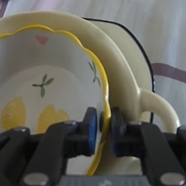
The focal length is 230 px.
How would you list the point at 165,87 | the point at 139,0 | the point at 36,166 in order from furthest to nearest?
the point at 139,0 → the point at 165,87 → the point at 36,166

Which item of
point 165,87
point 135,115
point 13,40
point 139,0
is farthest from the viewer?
point 139,0

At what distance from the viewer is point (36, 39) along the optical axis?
17.9 centimetres

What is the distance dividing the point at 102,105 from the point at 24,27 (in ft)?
0.307

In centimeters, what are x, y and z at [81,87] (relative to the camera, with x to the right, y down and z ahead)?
(-0.9, -0.4, 17.4)

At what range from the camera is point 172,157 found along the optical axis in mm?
69

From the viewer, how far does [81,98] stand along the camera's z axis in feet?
0.565

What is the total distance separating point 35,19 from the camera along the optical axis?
0.580 feet

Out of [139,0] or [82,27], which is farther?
[139,0]

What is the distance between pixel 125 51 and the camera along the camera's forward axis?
7.19 inches

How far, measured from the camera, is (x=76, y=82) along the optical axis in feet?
0.581

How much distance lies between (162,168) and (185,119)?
14.5 cm

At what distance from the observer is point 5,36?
0.180 meters

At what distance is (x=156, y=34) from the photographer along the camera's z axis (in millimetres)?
226

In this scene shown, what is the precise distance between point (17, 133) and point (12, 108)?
11.3cm

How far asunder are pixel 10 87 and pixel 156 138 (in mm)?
150

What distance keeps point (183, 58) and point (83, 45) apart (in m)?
0.109

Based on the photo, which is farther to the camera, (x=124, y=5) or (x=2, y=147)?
(x=124, y=5)

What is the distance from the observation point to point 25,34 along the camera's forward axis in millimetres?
179

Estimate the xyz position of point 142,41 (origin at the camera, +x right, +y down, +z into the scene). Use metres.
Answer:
(0.051, -0.052, 0.227)

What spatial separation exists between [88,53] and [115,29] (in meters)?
0.047

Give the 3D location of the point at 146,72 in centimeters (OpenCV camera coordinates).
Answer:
(4.1, -1.6, 17.5)

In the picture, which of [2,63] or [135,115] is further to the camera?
[2,63]
